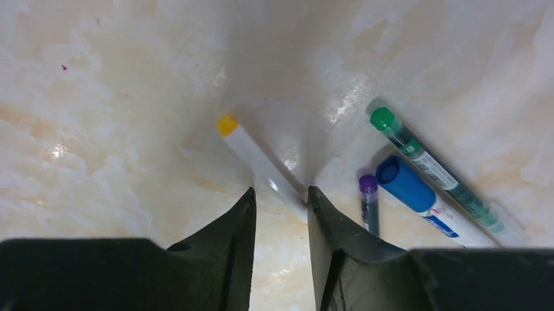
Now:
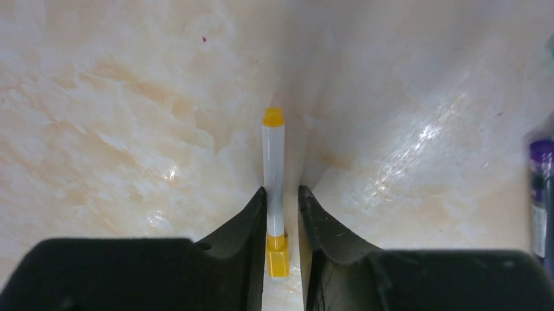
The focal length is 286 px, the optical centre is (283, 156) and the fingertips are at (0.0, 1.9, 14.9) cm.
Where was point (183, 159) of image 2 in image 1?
[50, 179]
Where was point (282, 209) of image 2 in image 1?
[163, 225]
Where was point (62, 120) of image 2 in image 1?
out of view
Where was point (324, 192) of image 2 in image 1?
[201, 211]
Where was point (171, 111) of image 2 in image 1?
[30, 133]
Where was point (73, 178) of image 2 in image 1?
out of view
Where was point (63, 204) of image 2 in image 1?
out of view
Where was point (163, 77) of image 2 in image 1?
[15, 98]
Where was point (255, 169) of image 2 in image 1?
[133, 189]
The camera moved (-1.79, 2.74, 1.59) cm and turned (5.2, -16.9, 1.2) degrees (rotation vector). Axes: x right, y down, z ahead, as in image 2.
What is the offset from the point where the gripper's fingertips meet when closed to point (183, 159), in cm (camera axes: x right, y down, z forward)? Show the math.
In image 1: (50, 179)
Lens distortion: small
With the camera's turn undone = (50, 179) rotated by (-5.2, 16.9, -1.2) degrees = (165, 203)
Shift in y = 203 − 159 = 44 px
Pixels from centre = 203 − 156 = 47 px
Depth = (focal length × move down − pixels from centre × move ahead) ÷ shift = (286 × 2.74 − 47 × 1.59) ÷ 44 = (783.64 − 74.73) ÷ 44 = 708.91 ÷ 44 = 16.1 cm
Right of the camera = (x − centre x) × depth ÷ focal length = (183 − 283) × 16.1 ÷ 286 = -5.6 cm
Down from the camera = (y − centre y) × depth ÷ focal length = (159 − 156) × 16.1 ÷ 286 = 0.2 cm
Offset = (right, down, depth) − fingertips = (-5.6, 0.2, 16.1) − (0.0, 1.9, 14.9) = (-5.6, -1.7, 1.2) cm
Would closing now pinch that exact spot? no
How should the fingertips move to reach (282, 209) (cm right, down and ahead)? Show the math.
In image 1: (163, 225)
Lens distortion: small
With the camera's turn undone = (163, 225) rotated by (-5.2, 16.9, -1.2) degrees = (254, 249)
Shift in y = 249 − 209 = 40 px
Pixels from centre = 249 − 156 = 93 px
Depth = (focal length × move down − pixels from centre × move ahead) ÷ shift = (286 × 2.74 − 93 × 1.59) ÷ 40 = (783.64 − 147.87) ÷ 40 = 635.77 ÷ 40 = 15.9 cm
Right of the camera = (x − centre x) × depth ÷ focal length = (282 − 283) × 15.9 ÷ 286 = -0.1 cm
Down from the camera = (y − centre y) × depth ÷ focal length = (209 − 156) × 15.9 ÷ 286 = 2.9 cm
Offset = (right, down, depth) − fingertips = (-0.1, 2.9, 15.9) − (0.0, 1.9, 14.9) = (-0.1, 1.0, 1.0) cm
Would closing now pinch that exact spot? maybe
